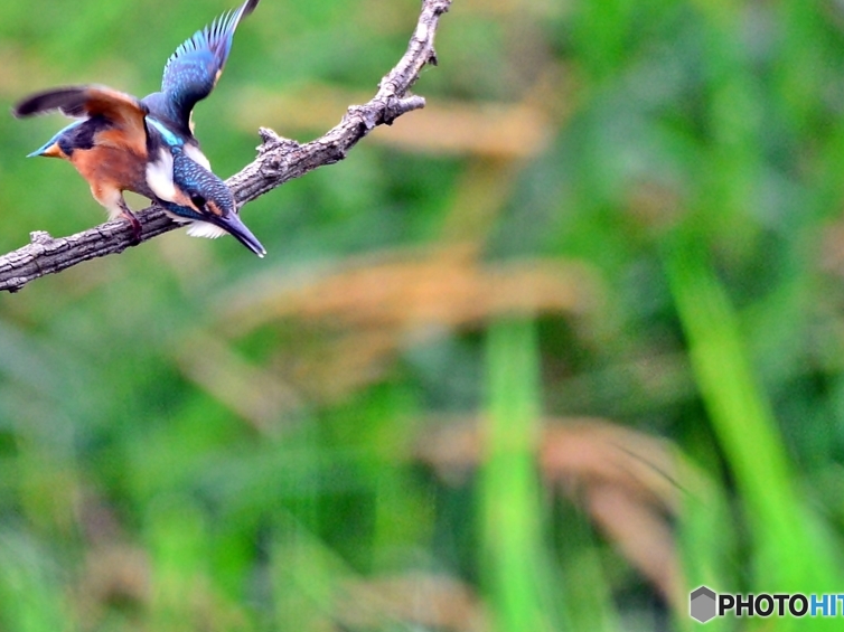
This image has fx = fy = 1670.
[request] Find the depth of the perched kingfisher at (153,139).
A) 127.5 cm
B) 88.5 cm
C) 61.5 cm
[reply] B
